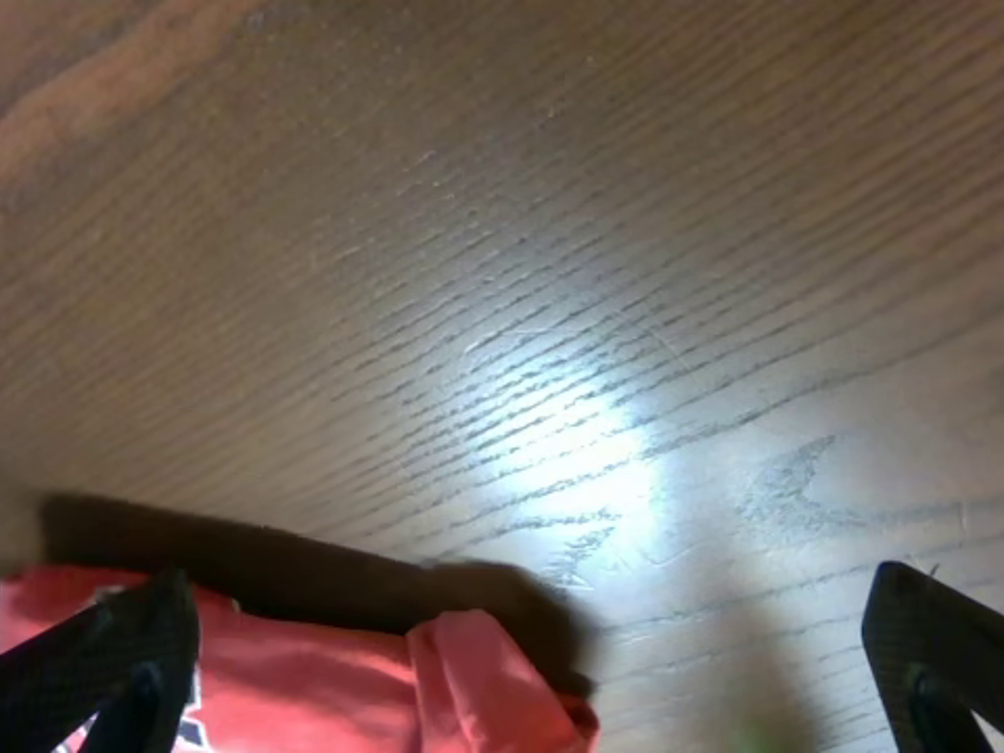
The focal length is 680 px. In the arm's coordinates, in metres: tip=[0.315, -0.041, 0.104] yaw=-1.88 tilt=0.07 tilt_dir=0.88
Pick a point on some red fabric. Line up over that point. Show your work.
Red fabric: at (306, 687)
Spot straight below the gripper: (552, 336)
Gap right in the picture ≈ -0.080 m
Gap up in the picture ≈ -0.117 m
Picture right, in the arm's axes = (cos(yaw), sin(yaw)) = (cos(-1.88), sin(-1.88)) = (-0.304, -0.953)
Picture up, in the arm's axes = (-sin(yaw), cos(yaw)) = (0.953, -0.304)
Move = gap right * picture right + gap up * picture up = -0.080 * (-0.304, -0.953) + (-0.117) * (0.953, -0.304) = (-0.087, 0.112) m
Goal = tip + move = (0.315, -0.041) + (-0.087, 0.112) = (0.228, 0.071) m
Length of the move = sqrt((-0.087)^2 + 0.112^2) = 0.142 m
Already lined up (within 0.02 m)? 0.142 >= 0.02, so no
